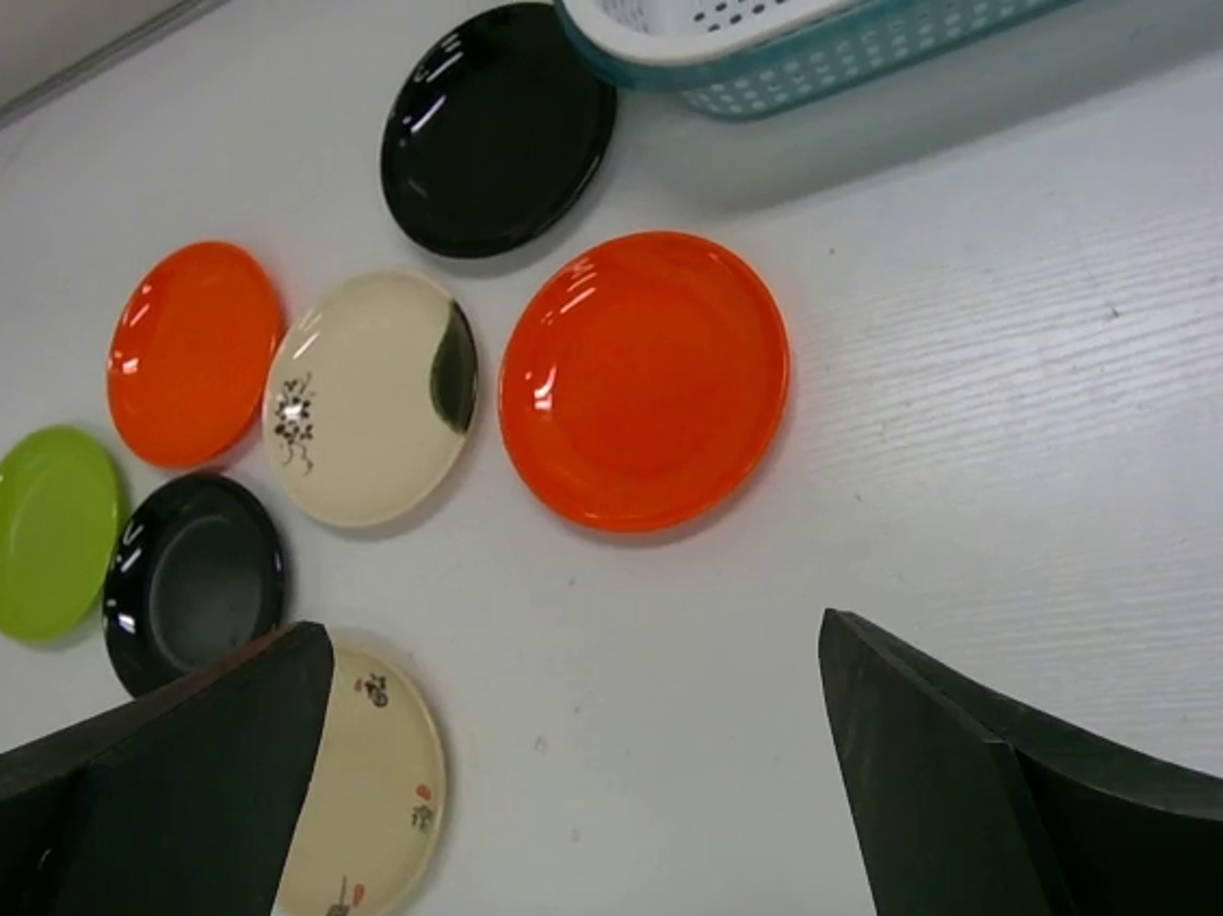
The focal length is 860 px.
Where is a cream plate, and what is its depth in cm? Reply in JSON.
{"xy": [375, 373], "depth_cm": 50.0}
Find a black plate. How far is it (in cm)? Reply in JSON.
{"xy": [501, 124], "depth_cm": 48.0}
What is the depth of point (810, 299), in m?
0.403
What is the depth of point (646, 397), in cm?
42.6
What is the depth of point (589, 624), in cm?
42.5
